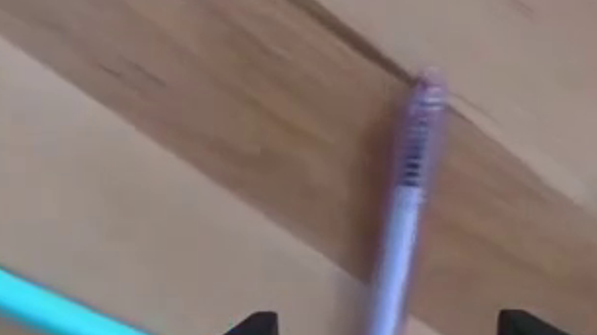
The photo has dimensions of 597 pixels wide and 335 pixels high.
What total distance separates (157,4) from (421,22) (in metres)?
0.06

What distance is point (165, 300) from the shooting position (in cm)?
14.7

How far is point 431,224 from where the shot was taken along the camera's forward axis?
0.15 m

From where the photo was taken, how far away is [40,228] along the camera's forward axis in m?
0.14

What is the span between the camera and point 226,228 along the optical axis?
14.5cm

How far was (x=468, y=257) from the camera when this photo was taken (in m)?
0.15

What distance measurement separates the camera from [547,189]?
14.5cm

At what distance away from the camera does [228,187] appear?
0.469ft

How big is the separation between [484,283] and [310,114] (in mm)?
58

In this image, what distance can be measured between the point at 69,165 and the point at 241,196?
0.04m

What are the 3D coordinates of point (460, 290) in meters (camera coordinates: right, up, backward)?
(0.039, -0.030, -0.149)

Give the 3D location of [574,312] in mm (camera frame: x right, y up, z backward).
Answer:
(68, -36, -151)

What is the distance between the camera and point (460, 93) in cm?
14.1

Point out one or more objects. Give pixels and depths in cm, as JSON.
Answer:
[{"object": "pen", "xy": [384, 306], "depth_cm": 14.8}]

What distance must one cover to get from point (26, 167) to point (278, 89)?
5.7 centimetres
